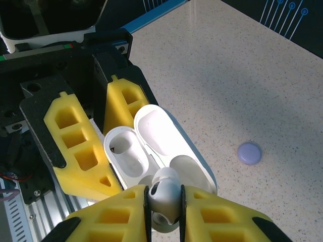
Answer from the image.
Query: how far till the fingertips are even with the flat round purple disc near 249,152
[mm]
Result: ~282 millimetres
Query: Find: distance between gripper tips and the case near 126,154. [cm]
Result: ~3.2 centimetres
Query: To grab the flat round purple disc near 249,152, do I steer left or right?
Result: right
